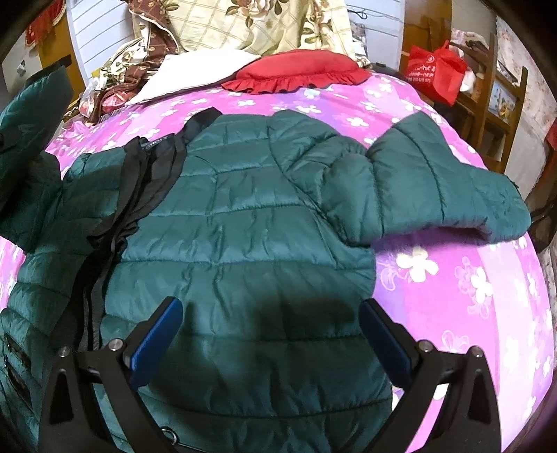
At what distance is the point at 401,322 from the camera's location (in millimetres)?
131

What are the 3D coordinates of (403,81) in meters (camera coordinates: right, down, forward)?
(0.444, -0.517, 0.453)

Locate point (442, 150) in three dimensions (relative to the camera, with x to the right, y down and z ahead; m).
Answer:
(0.145, -0.073, 0.122)

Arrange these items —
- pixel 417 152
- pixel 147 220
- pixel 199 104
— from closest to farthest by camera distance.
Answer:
pixel 417 152 → pixel 147 220 → pixel 199 104

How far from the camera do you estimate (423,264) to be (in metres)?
0.155

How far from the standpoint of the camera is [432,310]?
0.430 feet

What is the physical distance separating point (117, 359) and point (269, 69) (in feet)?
1.870

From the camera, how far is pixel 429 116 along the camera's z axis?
0.539 feet

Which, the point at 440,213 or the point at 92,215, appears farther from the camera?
the point at 92,215

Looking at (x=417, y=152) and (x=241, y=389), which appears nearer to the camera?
(x=241, y=389)

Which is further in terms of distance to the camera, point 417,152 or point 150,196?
point 150,196

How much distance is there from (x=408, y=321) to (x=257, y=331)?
4.58 inches

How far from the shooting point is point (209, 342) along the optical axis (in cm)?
11.2

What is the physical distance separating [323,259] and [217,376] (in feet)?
0.327

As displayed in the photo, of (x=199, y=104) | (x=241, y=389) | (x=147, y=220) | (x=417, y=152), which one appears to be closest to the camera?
(x=241, y=389)

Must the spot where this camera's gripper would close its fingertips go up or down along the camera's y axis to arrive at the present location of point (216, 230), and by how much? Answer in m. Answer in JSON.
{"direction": "up", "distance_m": 0.042}

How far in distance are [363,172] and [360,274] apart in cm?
6.9

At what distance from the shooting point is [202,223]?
0.557ft

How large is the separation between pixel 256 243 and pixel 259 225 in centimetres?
1.5

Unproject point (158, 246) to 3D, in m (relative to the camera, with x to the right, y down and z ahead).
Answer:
(-0.088, 0.007, 0.155)

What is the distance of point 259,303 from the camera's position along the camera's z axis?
0.124 metres

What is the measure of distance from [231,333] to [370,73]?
0.740 meters

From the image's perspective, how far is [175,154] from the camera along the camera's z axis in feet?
0.754

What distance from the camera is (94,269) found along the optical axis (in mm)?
139

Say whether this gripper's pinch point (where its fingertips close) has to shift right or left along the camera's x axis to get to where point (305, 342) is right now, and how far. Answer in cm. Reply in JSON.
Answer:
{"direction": "right", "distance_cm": 2.0}

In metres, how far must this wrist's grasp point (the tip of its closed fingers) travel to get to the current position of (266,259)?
0.026

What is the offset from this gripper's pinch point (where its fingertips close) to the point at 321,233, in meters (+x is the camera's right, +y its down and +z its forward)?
(0.036, -0.040, 0.019)
